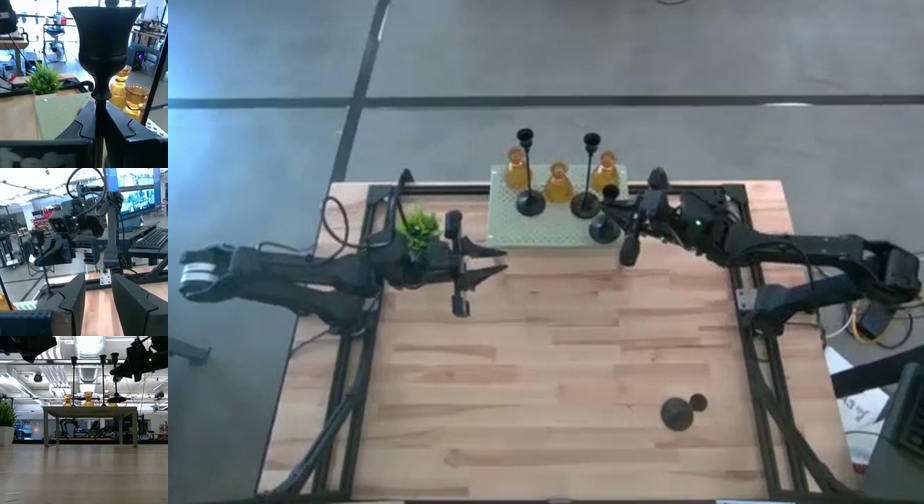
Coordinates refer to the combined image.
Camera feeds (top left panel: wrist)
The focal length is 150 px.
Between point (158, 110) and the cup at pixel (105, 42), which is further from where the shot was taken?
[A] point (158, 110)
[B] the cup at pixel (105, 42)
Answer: [A] point (158, 110)
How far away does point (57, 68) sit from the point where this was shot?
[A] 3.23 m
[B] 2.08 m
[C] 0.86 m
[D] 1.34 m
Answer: [A] 3.23 m
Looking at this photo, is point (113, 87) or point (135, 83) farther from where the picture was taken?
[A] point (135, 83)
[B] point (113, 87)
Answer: [A] point (135, 83)
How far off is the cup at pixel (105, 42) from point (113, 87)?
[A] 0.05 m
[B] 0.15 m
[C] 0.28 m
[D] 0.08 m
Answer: [C] 0.28 m
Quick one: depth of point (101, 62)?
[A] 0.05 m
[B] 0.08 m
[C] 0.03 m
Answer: [B] 0.08 m
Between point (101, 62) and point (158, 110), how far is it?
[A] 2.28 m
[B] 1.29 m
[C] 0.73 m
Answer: [A] 2.28 m
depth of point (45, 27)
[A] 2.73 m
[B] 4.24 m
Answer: [B] 4.24 m
